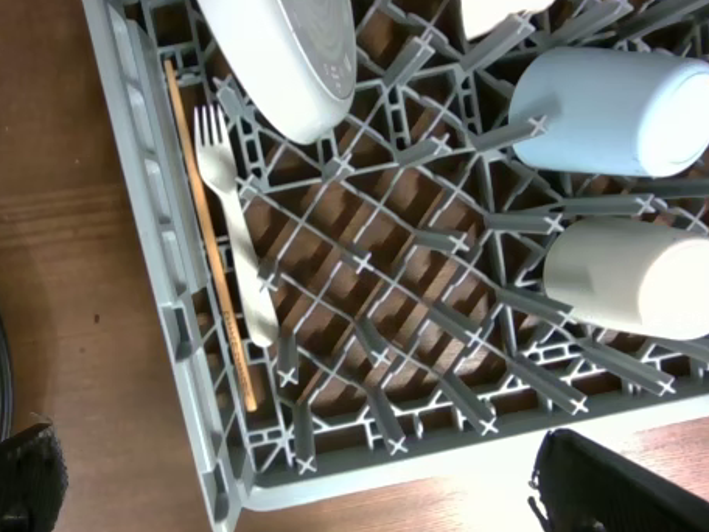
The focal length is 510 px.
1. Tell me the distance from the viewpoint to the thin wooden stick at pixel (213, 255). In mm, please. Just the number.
329
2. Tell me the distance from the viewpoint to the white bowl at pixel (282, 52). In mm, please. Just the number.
188
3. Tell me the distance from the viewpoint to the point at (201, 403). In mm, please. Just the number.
271
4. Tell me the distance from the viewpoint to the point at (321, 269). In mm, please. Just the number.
363
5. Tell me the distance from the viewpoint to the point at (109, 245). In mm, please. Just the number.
345
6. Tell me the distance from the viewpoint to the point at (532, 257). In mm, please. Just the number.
364
